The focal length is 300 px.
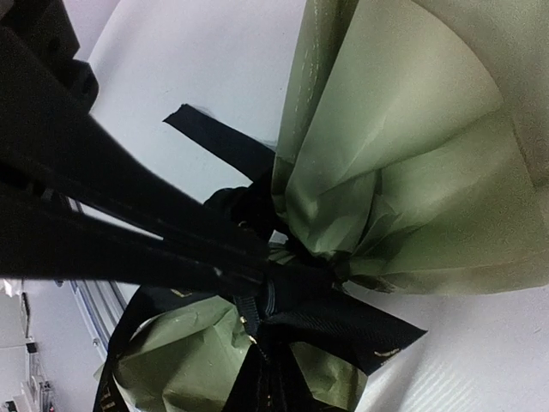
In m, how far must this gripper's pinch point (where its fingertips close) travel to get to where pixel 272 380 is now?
0.03

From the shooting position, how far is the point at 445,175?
10.0 cm

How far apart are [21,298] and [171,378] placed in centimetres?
83.2

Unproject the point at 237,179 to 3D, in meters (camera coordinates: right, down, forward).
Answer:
(-0.023, -0.020, 0.215)

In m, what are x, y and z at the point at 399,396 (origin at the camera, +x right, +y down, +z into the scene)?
(0.076, 0.110, 0.136)

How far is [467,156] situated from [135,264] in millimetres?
116

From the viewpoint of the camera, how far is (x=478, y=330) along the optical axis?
119mm

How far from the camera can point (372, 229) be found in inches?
4.47

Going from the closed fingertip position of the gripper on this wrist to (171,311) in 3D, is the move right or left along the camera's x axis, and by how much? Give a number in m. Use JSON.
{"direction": "left", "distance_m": 0.042}

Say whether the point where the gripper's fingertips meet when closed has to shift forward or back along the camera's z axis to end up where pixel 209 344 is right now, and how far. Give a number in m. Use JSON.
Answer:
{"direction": "forward", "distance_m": 0.034}

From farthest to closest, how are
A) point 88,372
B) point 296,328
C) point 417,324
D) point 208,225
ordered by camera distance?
point 88,372
point 417,324
point 296,328
point 208,225

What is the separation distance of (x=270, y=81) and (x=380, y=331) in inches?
7.18

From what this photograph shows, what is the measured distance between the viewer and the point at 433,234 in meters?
0.10

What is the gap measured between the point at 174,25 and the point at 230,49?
0.406 feet

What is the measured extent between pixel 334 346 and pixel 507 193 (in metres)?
0.09

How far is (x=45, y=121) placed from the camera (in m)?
0.04

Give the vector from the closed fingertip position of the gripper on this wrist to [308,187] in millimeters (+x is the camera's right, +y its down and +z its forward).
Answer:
(13, -58, 16)

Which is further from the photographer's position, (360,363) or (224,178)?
(224,178)

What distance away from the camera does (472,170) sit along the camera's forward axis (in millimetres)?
95

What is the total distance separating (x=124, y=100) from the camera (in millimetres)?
335

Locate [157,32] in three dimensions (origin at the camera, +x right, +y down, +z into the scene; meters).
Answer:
(-0.142, -0.223, 0.315)

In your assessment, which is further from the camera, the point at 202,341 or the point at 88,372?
the point at 88,372

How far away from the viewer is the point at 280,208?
12.3cm

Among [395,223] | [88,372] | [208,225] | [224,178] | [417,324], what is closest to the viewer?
[208,225]

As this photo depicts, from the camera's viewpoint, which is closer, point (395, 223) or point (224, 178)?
point (395, 223)

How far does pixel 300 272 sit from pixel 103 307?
31.7 cm

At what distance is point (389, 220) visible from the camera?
113 millimetres
